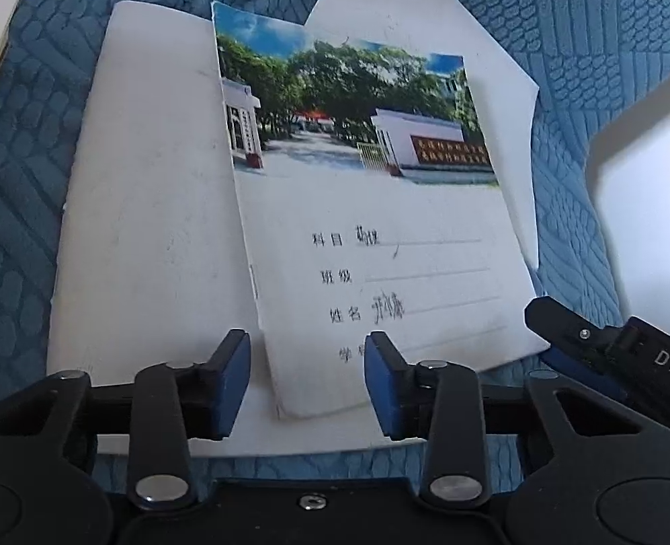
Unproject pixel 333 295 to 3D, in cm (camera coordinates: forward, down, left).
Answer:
(20.5, 0.9, 0.1)

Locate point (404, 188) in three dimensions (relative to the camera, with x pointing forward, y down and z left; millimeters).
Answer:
(249, -41, -35)

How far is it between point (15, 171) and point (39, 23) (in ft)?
0.24

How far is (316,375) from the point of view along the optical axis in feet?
0.62

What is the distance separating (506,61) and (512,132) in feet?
0.19

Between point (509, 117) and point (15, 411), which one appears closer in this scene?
point (15, 411)

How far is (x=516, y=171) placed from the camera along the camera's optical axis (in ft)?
1.07

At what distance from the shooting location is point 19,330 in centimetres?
13.7

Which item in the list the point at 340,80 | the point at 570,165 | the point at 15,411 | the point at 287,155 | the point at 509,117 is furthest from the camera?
the point at 570,165

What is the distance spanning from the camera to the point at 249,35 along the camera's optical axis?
0.23 meters

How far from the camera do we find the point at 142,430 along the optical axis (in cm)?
7.6

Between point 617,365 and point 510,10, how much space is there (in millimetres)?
253

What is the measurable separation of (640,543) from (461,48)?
33.5cm

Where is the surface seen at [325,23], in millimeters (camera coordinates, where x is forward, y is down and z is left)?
(268, -143, 5)

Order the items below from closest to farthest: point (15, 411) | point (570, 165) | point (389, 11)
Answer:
1. point (15, 411)
2. point (389, 11)
3. point (570, 165)

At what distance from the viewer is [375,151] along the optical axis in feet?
0.81

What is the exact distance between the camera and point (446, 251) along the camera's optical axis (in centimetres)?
25.1

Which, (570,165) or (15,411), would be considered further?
(570,165)

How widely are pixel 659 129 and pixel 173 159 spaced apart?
1.529 feet

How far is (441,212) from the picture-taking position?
258 mm

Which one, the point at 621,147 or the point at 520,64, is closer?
the point at 520,64

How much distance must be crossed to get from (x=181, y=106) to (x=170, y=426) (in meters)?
0.15

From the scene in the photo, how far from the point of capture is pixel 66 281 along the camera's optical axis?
5.88 inches
